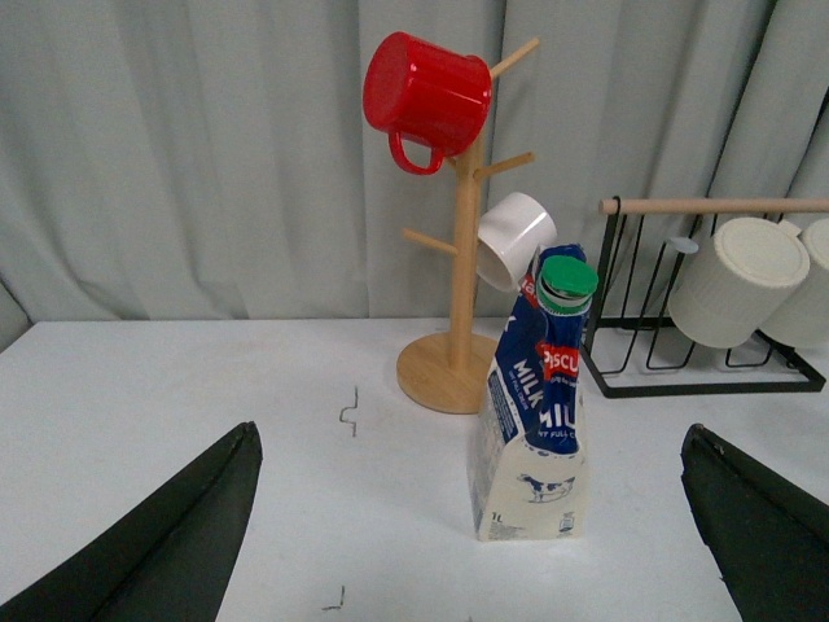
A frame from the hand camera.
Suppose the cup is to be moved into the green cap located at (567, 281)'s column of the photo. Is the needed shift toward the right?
Yes
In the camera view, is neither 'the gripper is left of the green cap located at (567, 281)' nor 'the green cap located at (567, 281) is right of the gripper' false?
Yes
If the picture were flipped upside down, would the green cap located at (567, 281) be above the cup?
Yes
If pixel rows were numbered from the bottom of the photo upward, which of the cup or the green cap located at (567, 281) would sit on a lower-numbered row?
The green cap
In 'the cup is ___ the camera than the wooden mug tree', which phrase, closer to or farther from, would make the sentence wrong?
Farther from
